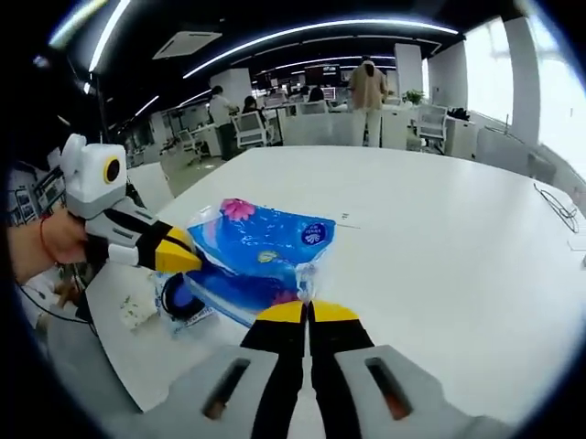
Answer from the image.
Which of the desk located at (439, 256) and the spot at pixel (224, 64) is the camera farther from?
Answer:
The spot at pixel (224, 64), it's more distant.
